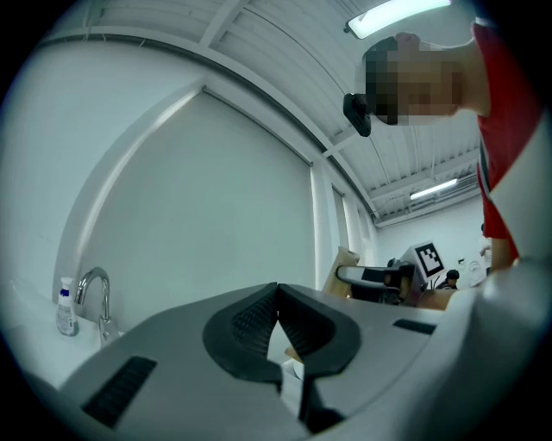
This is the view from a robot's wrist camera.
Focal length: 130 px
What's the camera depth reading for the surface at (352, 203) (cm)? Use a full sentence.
Along the camera's viewing axis, the surface at (352, 203) is 208.1 centimetres out.
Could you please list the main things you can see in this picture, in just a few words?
Gripper jaws, a person, a tap, a spray bottle, a black-and-white marker, ceiling lights.
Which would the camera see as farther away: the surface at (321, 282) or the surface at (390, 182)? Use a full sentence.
Between the surface at (321, 282) and the surface at (390, 182), the more distant from the lens is the surface at (390, 182).
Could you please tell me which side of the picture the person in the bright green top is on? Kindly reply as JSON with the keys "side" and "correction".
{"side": "right", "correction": "The person's top is red and white, not bright green."}
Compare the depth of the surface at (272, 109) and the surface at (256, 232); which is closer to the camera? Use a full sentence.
Of the surface at (272, 109) and the surface at (256, 232), the lower depth value goes to the surface at (256, 232).
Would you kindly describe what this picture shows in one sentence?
A fisheye view from a gripper shows its dark jaws in front, a person in a red and white top leaning in at the right, and a tap beside a spray bottle at the left of a white-walled room.
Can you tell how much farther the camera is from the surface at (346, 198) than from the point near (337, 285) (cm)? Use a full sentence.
Depth-wise, the surface at (346, 198) exceeds the point near (337, 285) by 198.8 centimetres.
